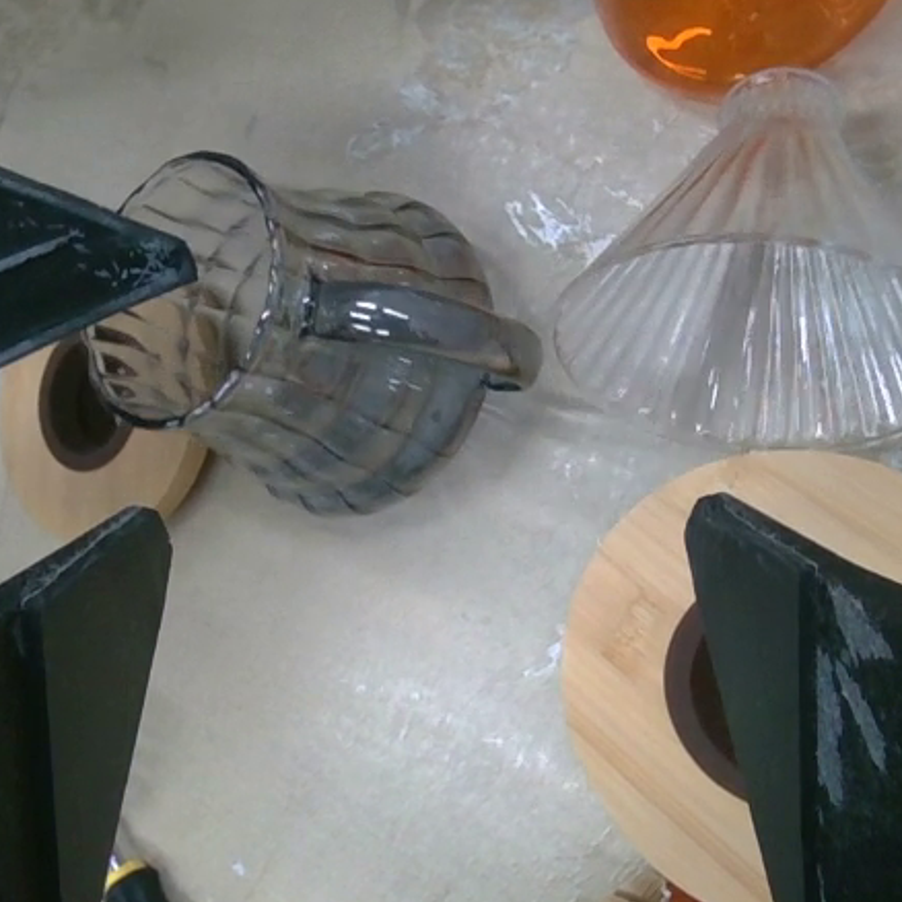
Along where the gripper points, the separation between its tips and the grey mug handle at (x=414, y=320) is 10.4 centimetres.
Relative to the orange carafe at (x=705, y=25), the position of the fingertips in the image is lower.
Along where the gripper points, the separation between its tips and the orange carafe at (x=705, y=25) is 19.3 centimetres.
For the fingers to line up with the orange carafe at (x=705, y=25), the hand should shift 8.6 centimetres right.
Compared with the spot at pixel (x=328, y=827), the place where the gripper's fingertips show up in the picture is higher.
